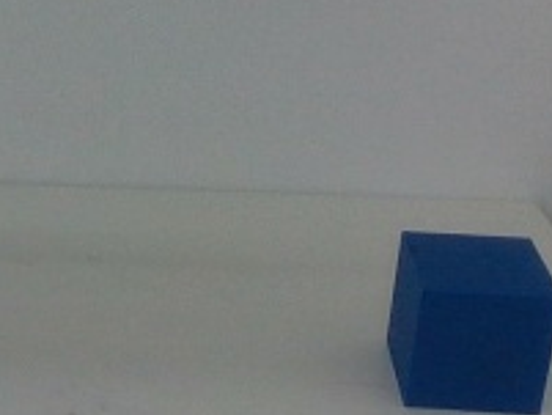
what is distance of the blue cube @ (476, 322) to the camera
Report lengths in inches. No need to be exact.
19 in

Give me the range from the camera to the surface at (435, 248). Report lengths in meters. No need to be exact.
0.52 m

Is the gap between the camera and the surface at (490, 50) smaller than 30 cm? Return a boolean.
False

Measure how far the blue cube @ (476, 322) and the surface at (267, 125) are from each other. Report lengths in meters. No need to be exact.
0.24 m

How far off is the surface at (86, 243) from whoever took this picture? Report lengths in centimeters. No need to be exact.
61 cm

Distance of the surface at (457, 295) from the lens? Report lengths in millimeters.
479 mm

